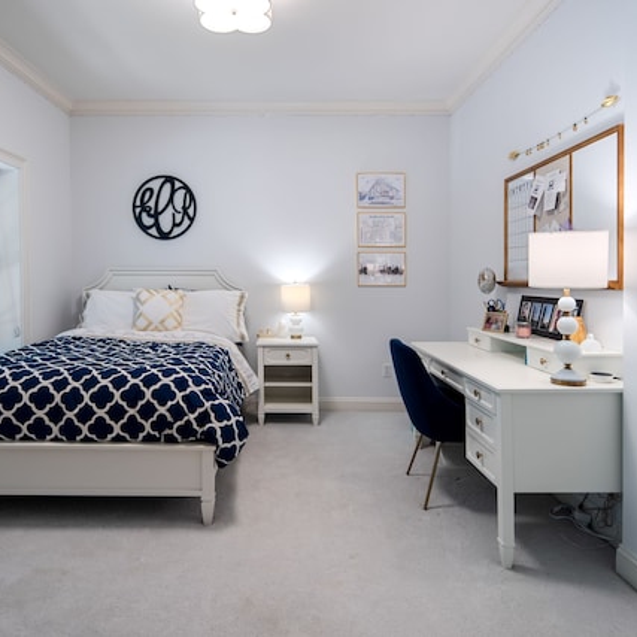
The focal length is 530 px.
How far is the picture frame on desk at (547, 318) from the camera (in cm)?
275.0
